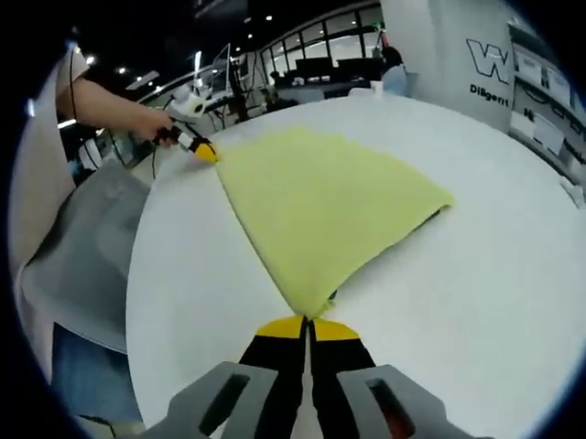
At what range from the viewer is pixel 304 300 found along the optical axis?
133mm

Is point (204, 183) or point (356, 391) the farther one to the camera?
point (204, 183)

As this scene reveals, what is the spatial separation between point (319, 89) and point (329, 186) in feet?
7.33

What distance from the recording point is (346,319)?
12.1cm

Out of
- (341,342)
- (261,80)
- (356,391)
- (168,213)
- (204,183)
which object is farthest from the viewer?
(261,80)

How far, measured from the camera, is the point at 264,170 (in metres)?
0.28

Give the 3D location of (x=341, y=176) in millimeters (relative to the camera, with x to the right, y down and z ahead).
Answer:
(47, -66, 231)

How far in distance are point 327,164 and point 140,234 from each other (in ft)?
1.07

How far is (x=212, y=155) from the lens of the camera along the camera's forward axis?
342 millimetres

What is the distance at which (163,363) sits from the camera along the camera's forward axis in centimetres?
10.2

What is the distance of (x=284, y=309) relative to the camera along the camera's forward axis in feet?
0.44

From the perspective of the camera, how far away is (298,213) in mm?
196

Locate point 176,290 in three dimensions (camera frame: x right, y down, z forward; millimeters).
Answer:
(-128, 61, 157)

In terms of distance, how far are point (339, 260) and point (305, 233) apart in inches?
1.70

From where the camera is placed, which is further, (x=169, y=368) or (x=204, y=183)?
(x=204, y=183)

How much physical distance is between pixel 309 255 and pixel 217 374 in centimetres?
11.8

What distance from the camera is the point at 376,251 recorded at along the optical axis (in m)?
0.15

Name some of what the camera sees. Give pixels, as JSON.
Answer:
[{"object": "white wall panel", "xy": [458, 63]}]
